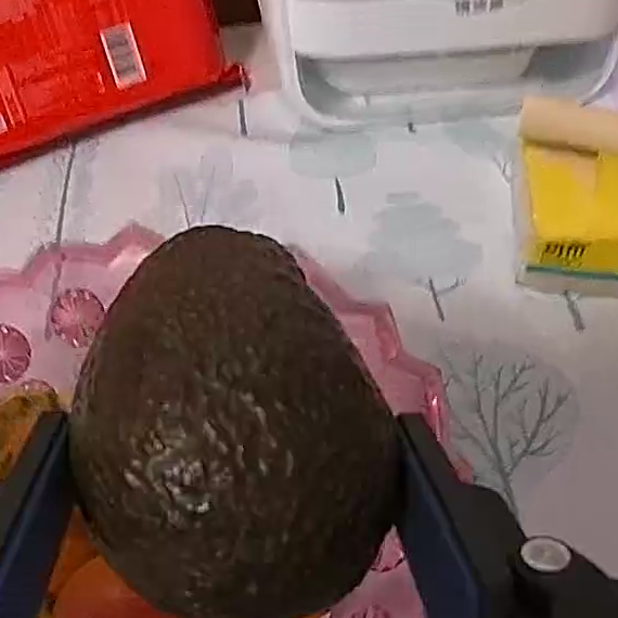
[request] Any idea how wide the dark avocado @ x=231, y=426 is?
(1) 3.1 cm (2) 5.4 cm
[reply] (2)
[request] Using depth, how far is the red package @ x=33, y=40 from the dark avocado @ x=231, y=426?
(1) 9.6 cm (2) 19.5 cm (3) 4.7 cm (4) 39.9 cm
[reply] (4)
